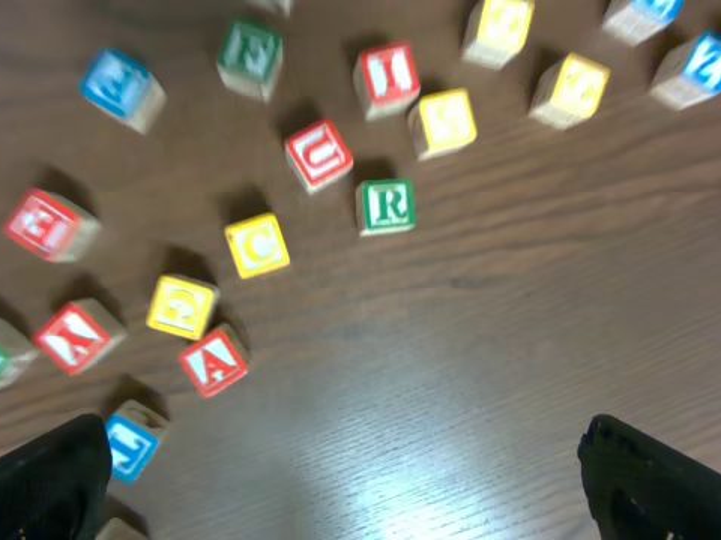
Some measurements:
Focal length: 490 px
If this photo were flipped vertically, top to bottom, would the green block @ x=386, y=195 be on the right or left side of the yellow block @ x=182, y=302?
right
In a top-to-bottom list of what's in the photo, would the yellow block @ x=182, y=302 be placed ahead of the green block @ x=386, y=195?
no
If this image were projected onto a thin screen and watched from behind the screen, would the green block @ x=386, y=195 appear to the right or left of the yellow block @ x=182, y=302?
left
